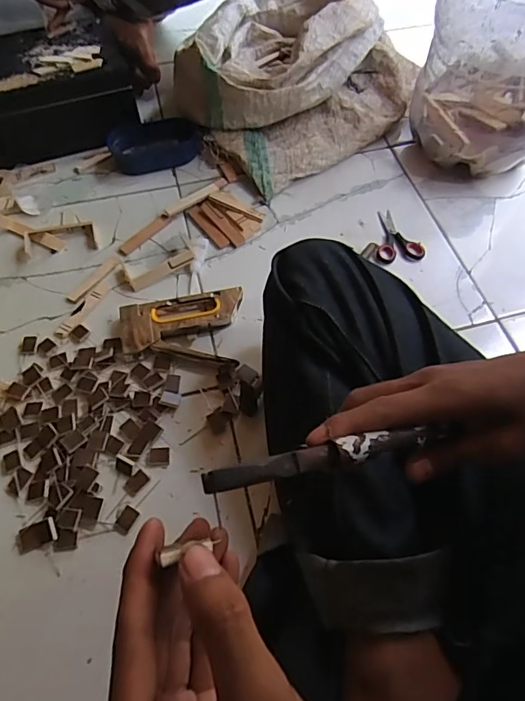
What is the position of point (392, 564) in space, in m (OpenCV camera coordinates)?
(0.111, 0.180, 0.429)

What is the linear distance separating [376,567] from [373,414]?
8.34 inches

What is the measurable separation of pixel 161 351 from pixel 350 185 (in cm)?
44.0

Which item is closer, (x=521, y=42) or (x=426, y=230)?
(x=521, y=42)

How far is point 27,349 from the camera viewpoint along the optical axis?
66.7cm

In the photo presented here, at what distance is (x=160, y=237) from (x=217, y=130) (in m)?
0.235

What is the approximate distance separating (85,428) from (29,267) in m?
0.299

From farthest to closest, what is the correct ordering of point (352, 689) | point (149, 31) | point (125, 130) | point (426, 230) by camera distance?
point (149, 31), point (125, 130), point (426, 230), point (352, 689)

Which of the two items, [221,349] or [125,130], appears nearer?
[221,349]

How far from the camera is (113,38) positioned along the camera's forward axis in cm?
87.0

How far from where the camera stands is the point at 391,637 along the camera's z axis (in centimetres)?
41.9

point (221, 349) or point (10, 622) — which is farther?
point (221, 349)

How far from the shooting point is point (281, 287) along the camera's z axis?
508 mm

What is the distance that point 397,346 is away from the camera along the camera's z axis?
482mm

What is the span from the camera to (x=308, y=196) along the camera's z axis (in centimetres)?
80.8

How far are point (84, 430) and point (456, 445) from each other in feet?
1.466

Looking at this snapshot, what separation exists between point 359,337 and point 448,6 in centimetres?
51.5

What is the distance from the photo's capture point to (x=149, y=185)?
0.831 m

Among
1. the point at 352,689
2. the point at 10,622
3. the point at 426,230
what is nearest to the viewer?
the point at 352,689

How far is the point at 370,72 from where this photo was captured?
871 mm

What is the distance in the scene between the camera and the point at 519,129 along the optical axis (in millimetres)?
725

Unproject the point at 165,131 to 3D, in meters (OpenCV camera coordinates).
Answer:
(-0.174, -0.396, 0.855)

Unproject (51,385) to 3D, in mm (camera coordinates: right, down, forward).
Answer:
(-272, 42, 641)
